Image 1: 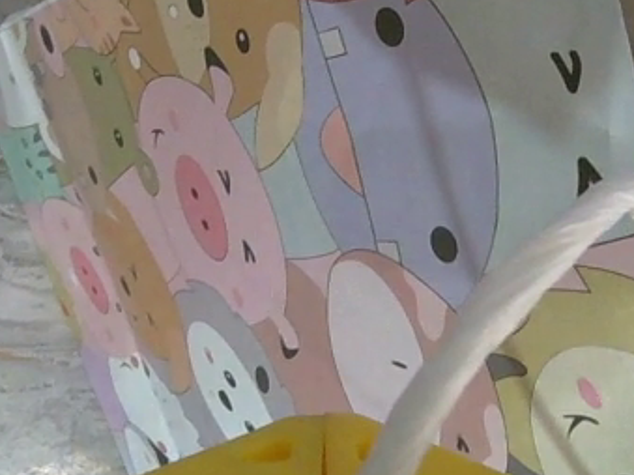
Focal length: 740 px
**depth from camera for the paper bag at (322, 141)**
Around 143 mm.

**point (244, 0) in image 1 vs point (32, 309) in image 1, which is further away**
Probably point (32, 309) in image 1.

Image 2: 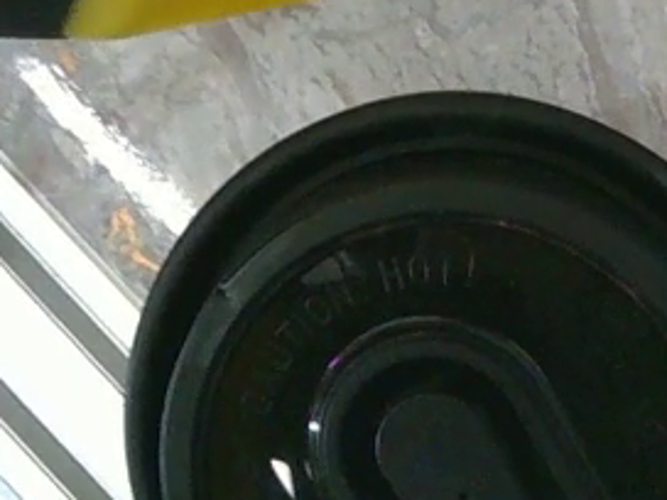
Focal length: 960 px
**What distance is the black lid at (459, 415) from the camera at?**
Approximately 105 mm.

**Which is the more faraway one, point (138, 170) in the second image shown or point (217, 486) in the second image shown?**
Point (138, 170) in the second image shown is farther.

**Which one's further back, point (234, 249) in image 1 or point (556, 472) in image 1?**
Point (234, 249) in image 1 is farther.

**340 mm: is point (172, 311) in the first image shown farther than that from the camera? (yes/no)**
no

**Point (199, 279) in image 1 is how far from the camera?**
Maybe 206 mm.

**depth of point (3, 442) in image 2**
It's about 261 mm away.

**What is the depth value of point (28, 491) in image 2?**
Somewhere near 262 mm.

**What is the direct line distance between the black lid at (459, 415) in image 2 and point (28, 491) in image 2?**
Somewhere around 187 mm.

